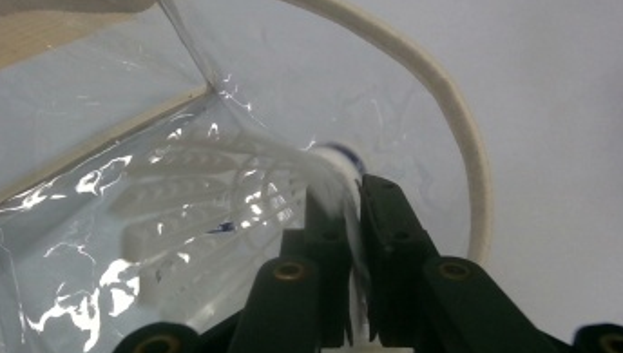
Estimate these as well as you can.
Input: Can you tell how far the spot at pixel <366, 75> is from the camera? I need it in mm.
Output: Its depth is about 371 millimetres.
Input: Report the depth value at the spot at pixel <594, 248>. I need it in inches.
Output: About 14.5 inches from the camera.
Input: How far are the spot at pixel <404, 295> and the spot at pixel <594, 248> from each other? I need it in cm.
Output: Estimated: 38.8 centimetres.
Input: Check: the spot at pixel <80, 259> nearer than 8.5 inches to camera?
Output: nope
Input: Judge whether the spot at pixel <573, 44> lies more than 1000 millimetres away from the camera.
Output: nope
